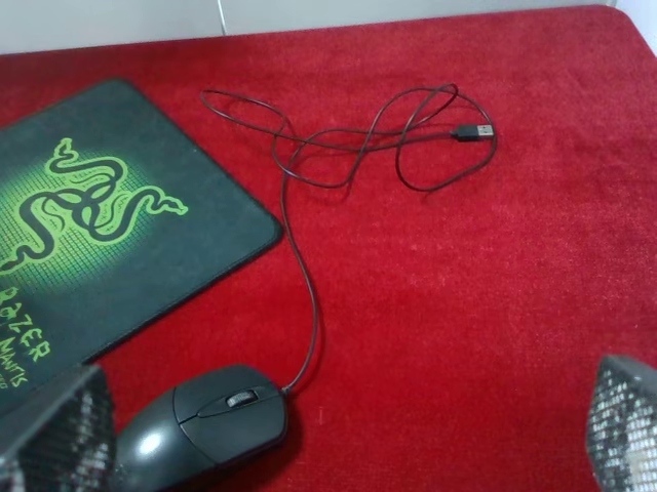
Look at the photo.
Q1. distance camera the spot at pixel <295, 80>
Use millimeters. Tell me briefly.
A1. Looks like 590 millimeters.

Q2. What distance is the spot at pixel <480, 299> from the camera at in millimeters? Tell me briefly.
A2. About 423 millimeters from the camera.

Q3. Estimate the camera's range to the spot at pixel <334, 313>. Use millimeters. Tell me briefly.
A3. That's 422 millimeters.

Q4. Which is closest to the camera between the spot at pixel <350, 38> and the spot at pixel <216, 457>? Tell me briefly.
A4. The spot at pixel <216, 457>.

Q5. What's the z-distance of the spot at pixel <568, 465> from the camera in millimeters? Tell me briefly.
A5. The spot at pixel <568, 465> sits about 351 millimeters away.

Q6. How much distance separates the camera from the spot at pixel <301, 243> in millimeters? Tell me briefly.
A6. Looks like 463 millimeters.

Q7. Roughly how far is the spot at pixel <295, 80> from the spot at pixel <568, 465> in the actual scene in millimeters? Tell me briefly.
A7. My estimate is 406 millimeters.

